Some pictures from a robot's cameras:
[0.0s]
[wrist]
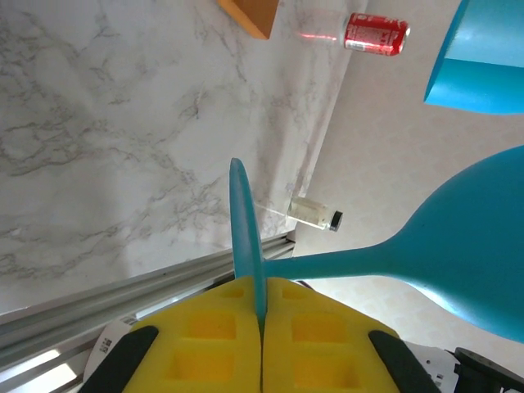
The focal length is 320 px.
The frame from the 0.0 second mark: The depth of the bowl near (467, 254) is 11.1 cm.
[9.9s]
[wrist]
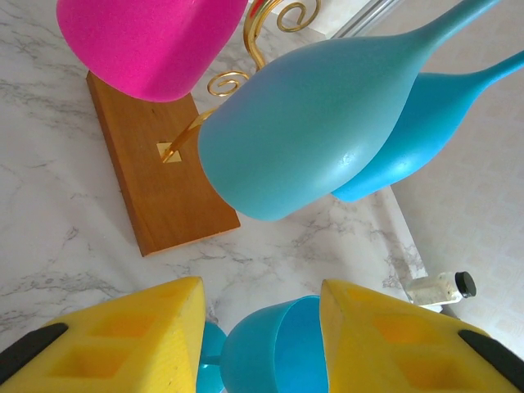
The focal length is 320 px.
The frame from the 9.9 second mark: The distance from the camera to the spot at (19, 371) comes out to 5.1 cm.
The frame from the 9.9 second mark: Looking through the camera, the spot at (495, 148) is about 62.0 cm away.
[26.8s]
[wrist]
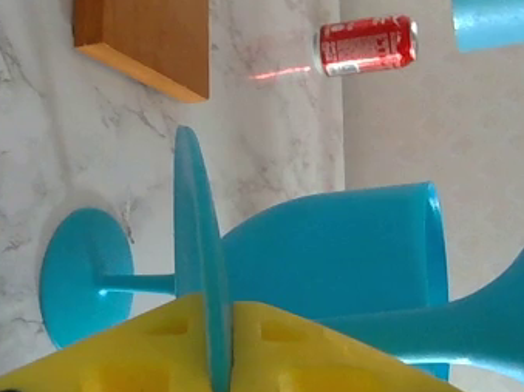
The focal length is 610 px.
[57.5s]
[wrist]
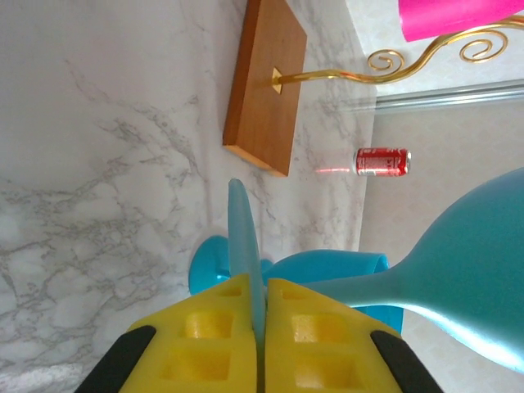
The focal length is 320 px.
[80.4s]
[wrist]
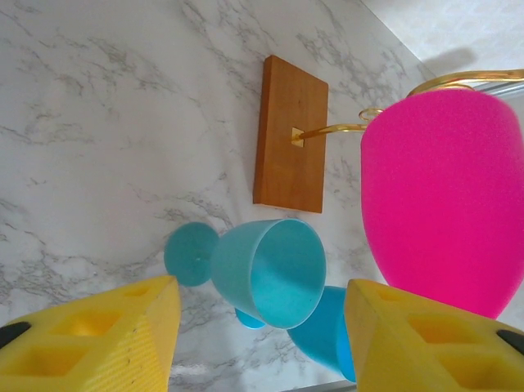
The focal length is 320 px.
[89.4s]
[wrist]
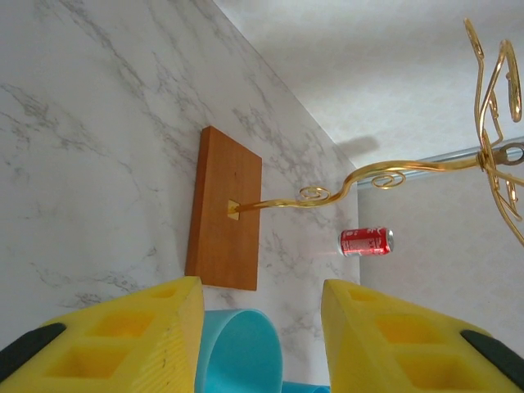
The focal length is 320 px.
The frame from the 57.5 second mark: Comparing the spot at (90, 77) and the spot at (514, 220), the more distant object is the spot at (90, 77).
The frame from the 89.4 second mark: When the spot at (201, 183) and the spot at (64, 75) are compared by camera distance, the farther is the spot at (201, 183).
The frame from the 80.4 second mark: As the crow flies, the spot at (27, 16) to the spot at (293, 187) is 34.5 cm.
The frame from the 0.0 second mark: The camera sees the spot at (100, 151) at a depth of 20.8 cm.
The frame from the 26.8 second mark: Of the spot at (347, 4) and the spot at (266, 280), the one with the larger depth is the spot at (347, 4).
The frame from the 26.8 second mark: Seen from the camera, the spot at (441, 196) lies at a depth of 84.2 cm.
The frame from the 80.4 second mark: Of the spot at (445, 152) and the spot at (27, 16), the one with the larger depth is the spot at (27, 16).
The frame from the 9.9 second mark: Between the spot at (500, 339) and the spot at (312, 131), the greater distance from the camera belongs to the spot at (500, 339).
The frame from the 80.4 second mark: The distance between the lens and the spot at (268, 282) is 29.6 cm.
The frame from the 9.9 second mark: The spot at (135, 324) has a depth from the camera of 7.1 cm.
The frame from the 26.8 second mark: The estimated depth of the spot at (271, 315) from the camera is 8.6 cm.
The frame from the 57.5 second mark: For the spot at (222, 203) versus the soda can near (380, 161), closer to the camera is the spot at (222, 203).
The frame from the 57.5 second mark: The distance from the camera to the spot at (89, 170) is 21.9 cm.
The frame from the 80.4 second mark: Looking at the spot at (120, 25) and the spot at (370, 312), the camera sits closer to the spot at (370, 312).
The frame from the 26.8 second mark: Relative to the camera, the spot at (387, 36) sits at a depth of 69.6 cm.
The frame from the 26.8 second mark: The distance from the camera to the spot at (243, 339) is 7.9 cm.
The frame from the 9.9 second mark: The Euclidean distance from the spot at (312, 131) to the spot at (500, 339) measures 75.6 cm.
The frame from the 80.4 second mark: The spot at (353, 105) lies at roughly 59.3 cm from the camera.
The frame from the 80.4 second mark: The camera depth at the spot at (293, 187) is 45.8 cm.
